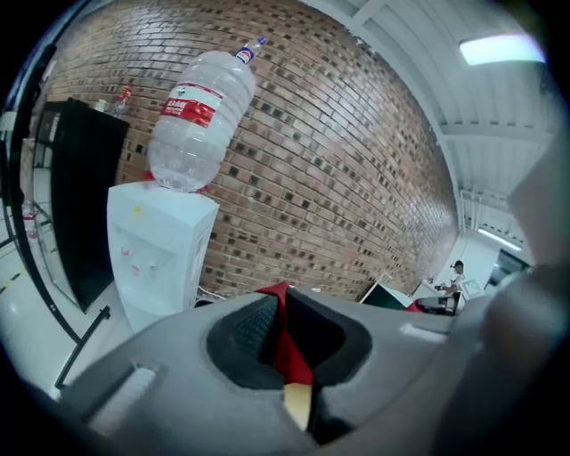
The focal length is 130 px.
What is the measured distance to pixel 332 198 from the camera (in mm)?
795

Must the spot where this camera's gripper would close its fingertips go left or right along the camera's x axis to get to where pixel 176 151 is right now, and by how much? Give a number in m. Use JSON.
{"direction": "left", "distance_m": 0.297}

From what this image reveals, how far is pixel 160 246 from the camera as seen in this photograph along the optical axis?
284mm

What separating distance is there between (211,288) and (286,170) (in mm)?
892

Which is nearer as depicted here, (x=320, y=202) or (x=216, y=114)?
(x=216, y=114)

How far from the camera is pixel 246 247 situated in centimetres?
76.7

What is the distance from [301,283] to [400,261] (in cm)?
128.1

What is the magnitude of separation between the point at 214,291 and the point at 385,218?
143.5 centimetres

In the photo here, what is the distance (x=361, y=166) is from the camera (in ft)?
2.527

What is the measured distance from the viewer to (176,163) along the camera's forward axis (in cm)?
29.8

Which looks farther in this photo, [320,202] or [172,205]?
[320,202]

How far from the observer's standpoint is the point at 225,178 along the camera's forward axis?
0.621m

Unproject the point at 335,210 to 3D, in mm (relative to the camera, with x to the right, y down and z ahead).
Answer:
(324, -85, 827)

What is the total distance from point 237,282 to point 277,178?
0.710 meters

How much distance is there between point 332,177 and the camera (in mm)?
752

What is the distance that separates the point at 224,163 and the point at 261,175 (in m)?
0.192

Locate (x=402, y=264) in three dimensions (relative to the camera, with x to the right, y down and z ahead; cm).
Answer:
(144.4, 49.6, 131.1)

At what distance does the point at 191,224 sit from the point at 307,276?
2.839ft

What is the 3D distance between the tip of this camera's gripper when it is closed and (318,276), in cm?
97.9

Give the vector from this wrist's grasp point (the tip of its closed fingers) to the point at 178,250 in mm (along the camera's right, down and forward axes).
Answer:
(-291, 19, 193)

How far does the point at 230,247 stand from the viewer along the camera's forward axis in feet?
2.438

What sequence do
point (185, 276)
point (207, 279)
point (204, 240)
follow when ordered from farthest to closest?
point (207, 279)
point (204, 240)
point (185, 276)

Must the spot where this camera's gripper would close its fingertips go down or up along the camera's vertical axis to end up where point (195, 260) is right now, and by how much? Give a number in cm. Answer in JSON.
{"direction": "down", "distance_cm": 7.9}

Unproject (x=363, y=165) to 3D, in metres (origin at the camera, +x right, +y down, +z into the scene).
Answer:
(0.522, -0.387, 0.773)

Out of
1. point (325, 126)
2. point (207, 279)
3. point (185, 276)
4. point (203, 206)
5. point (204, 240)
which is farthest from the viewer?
point (207, 279)

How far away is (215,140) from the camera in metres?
0.329

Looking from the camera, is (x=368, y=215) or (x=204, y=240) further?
(x=368, y=215)
